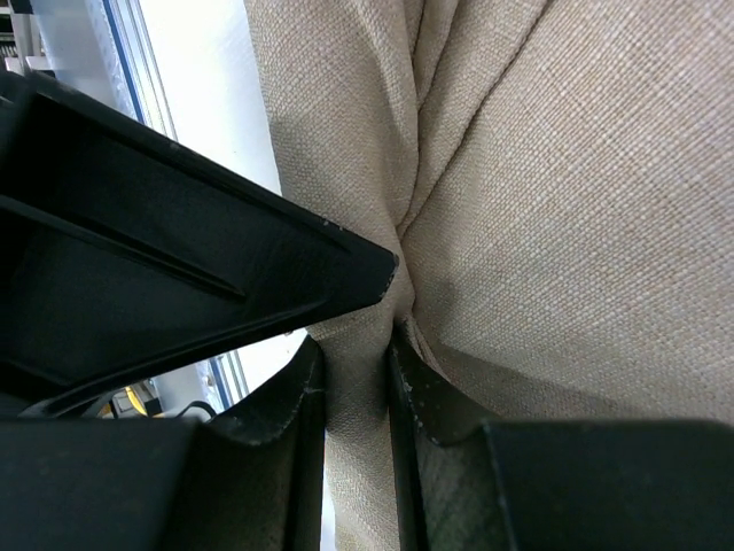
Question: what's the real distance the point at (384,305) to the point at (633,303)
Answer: ~6 centimeters

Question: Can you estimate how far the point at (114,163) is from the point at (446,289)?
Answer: ~9 centimeters

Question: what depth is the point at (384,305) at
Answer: ~12 centimeters

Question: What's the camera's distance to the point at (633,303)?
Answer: ~8 centimeters

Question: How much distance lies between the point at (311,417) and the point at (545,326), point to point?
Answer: ~6 centimeters

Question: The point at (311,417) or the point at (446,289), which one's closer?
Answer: the point at (311,417)

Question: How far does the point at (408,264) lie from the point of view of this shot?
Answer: ~14 centimeters

